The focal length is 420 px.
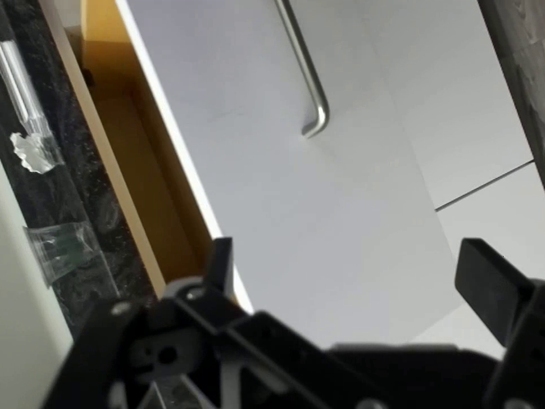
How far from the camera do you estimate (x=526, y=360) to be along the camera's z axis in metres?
0.083

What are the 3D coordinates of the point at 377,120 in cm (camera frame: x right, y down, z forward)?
(7.3, -5.9, 29.3)

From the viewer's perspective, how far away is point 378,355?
0.309 ft

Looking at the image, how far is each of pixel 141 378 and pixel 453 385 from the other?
7.5 cm

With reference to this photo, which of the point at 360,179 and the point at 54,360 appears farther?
the point at 54,360

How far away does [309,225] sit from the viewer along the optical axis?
0.260 m

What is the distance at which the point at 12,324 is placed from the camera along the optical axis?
0.931 meters

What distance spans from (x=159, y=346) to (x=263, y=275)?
0.437 ft

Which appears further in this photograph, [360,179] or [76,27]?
[76,27]

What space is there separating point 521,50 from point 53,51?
0.878 meters

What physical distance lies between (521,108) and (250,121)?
2.886ft

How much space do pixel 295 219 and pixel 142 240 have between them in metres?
0.273

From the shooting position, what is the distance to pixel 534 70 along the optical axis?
868mm

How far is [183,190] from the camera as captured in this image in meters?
0.644

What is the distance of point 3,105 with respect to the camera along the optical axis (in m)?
0.985

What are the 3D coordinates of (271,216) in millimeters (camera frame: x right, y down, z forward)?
(-1, 7, 250)

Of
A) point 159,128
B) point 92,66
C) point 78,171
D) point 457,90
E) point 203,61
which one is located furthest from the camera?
point 457,90

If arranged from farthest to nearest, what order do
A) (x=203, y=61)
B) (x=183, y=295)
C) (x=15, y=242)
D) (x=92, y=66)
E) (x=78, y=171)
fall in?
(x=15, y=242)
(x=92, y=66)
(x=78, y=171)
(x=203, y=61)
(x=183, y=295)

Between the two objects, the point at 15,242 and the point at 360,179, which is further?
the point at 15,242

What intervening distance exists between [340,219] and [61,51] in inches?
15.51

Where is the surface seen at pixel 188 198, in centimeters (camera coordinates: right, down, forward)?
(-12.9, -0.9, 63.8)

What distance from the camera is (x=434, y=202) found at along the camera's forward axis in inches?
28.41

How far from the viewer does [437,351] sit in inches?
3.77
